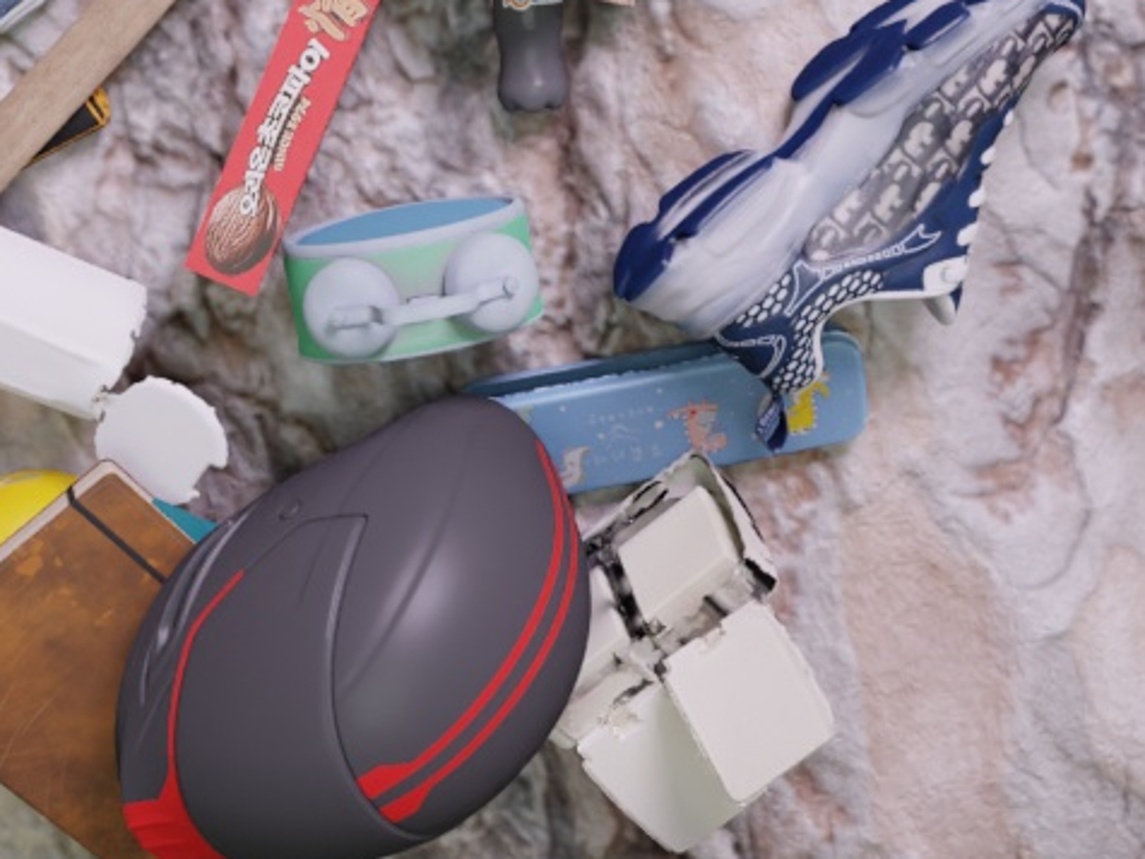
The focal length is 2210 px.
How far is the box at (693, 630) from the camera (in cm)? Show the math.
Endpoints: (593, 528), (792, 770)
Actual size ~ 15.3 cm
Apparent size = sqrt((792 - 593)**2 + (770 - 528)**2) = 313 px
Distance = focal length * actual size / apparent size = 2210 * 15.3 / 313 = 108.0 cm
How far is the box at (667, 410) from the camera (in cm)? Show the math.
Endpoints: (474, 395), (839, 328)
Actual size ~ 18.8 cm
Apparent size = sqrt((839 - 474)**2 + (395 - 328)**2) = 371 px
Distance = focal length * actual size / apparent size = 2210 * 18.8 / 371 = 112.0 cm
